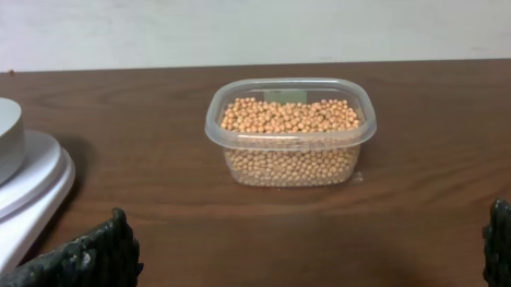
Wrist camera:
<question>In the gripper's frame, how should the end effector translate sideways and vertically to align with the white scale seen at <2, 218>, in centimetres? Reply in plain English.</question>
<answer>It's 24.5 cm left and 12.1 cm down in the gripper's frame.</answer>
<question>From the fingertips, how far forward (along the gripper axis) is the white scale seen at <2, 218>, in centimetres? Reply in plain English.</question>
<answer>About 15.2 cm along the axis.</answer>
